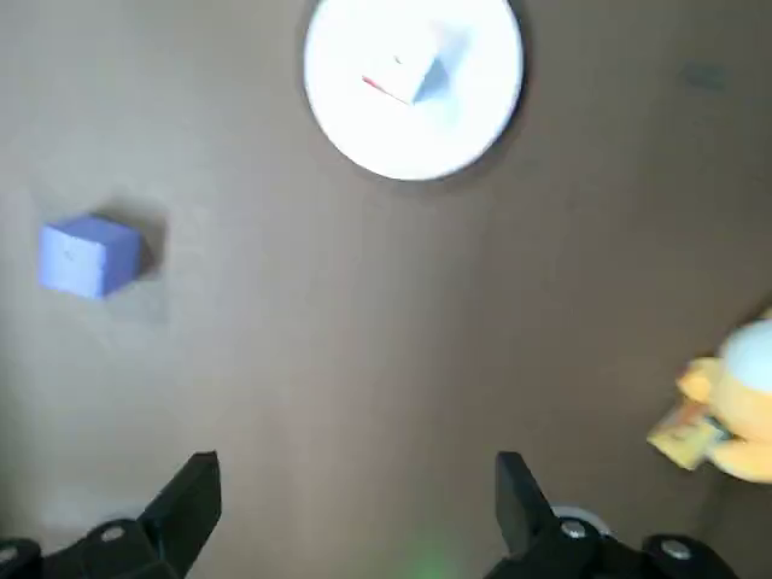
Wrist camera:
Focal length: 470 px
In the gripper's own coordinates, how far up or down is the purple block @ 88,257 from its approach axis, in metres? up by 0.054 metres
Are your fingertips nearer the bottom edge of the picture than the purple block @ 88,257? yes
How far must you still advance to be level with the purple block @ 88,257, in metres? 0.280 metres
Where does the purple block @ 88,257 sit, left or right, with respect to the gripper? left
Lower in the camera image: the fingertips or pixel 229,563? pixel 229,563
